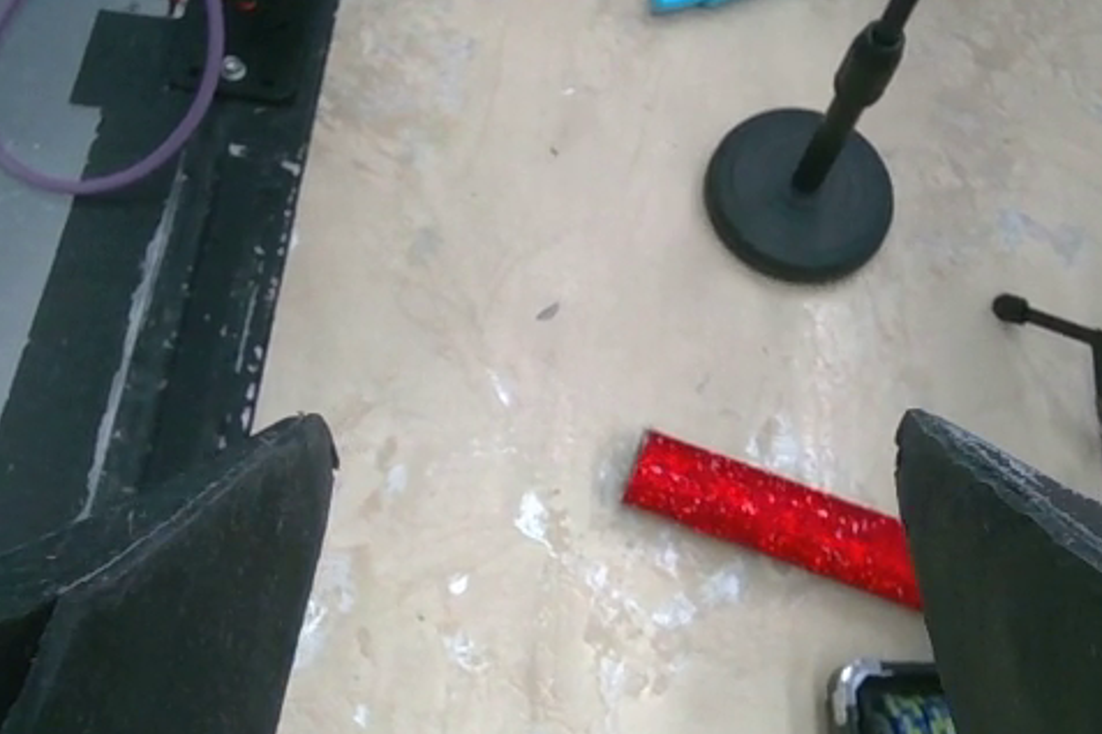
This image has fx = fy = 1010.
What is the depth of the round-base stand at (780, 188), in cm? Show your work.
Actual size ≈ 10.8 cm
Edge pixels: (713, 153), (881, 241)
Size in the image = √((881 − 713)² + (241 − 153)²) = 190 px
Depth = focal length × actual size ÷ size in the image = 1010 × 10.8 ÷ 190 = 57.4 cm
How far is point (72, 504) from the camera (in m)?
0.454
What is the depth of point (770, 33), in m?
0.648
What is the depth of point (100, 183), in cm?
51.3
